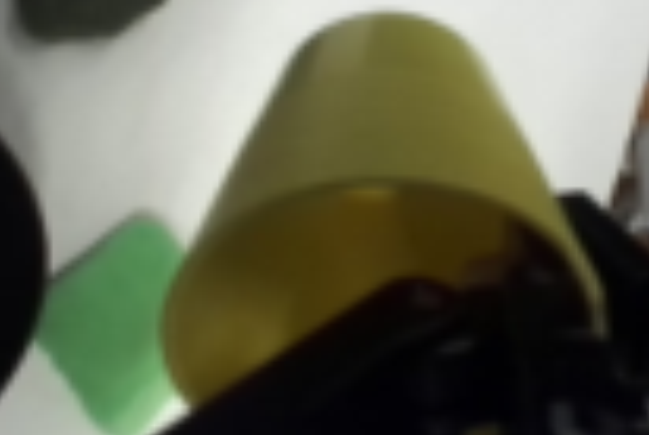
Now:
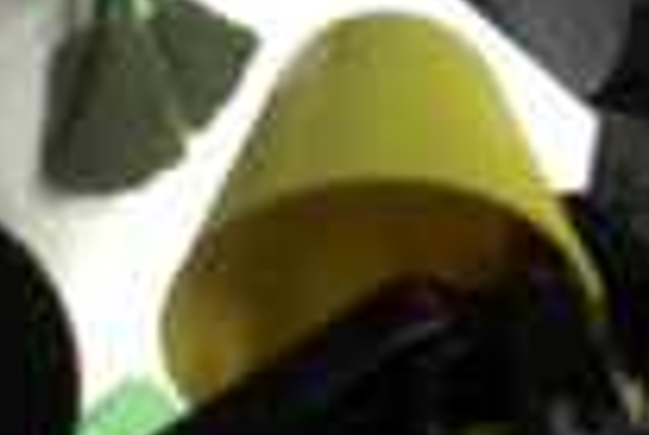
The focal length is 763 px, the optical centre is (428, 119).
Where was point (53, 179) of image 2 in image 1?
[29, 26]
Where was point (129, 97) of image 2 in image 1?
out of view
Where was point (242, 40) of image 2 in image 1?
out of view
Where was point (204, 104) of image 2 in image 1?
out of view
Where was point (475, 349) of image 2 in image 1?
on the gripper
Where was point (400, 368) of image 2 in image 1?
on the gripper
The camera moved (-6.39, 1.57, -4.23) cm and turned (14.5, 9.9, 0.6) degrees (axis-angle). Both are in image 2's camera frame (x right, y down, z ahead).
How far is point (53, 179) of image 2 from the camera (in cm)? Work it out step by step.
Match in image 1: (29, 26)
Lens distortion: small
Without the rotation = (29, 26) rotated by (-14.5, -9.9, -0.6) degrees = (-159, 227)
Parallax in x = -159 - 53 = -212 px
Pixels from centre = -159 - 428 = -587 px
Depth = (focal length · move right - pixels from centre · move ahead) / parallax = (763 · (-6.39) - (-587) · (-4.23)) / (-212) = (-4875.57 - 2483.01) / (-212) = -7358.58 / (-212) = 34.7 cm
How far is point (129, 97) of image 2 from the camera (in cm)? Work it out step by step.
Match in image 1: out of view, so can't triangulate
Estimated depth ≈ 34.4 cm
